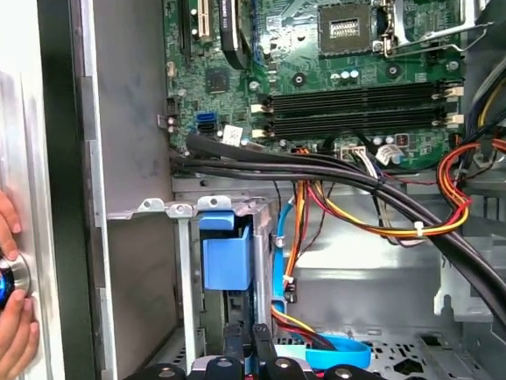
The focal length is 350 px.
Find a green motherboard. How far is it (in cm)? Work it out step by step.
Pixel: (312, 38)
Endpoints: (167, 78), (461, 78)
Apparent span = 461 - 167 = 294 px
Actual span ≈ 24.5 cm
Distance from the camera = focal length · actual span / apparent span = 350 · 24.5 / 294 = 29.2 cm
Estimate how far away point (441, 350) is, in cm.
28.4
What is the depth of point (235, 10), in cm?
23.5
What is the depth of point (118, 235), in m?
0.235
